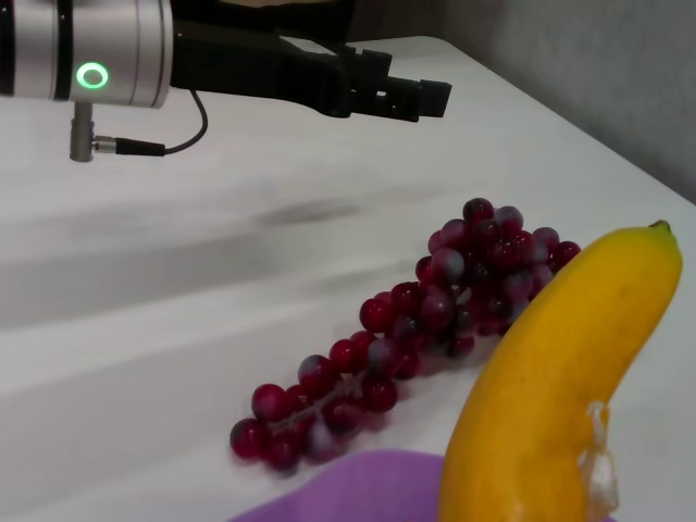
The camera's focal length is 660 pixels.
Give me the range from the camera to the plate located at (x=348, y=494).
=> I'd estimate 252 mm.
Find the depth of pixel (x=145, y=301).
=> I'd estimate 392 mm.
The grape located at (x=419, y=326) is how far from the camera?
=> That's 353 mm.
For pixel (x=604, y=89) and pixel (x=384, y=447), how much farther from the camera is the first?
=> Looks like 317 mm.
